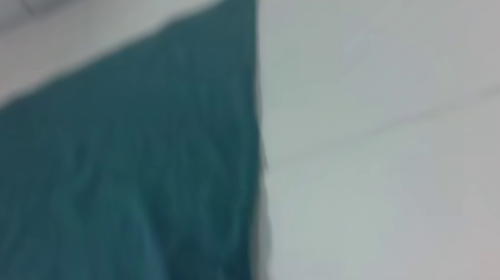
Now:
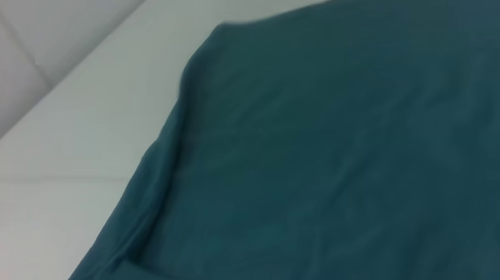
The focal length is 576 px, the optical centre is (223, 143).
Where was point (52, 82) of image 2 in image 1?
out of view
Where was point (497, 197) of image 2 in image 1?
[98, 239]
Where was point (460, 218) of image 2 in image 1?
[74, 264]
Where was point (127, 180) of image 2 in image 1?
out of view
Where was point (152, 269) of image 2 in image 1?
out of view
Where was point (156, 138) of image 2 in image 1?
out of view
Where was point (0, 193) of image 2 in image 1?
out of view
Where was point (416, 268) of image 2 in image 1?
out of view
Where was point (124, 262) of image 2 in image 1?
out of view
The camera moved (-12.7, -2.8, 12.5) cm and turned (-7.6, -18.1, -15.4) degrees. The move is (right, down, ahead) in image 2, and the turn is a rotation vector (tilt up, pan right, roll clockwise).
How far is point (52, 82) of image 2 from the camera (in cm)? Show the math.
In image 1: out of view, so can't triangulate
Depth ≈ 97.0 cm
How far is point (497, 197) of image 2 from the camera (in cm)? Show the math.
In image 1: (98, 239)
Lens distortion: small
With the camera's turn undone = (98, 239) rotated by (7.6, 18.1, 15.4) degrees = (270, 149)
Shift in x = 270 − 497 = -227 px
Pixels from centre = 270 − 223 = 47 px
Depth = (focal length × move right − pixels from centre × move ahead) ÷ shift = (576 × (-12.7) − 47 × 12.5) ÷ (-227) = (-7315.2 − 587.5) ÷ (-227) = -7902.7 ÷ (-227) = 34.8 cm
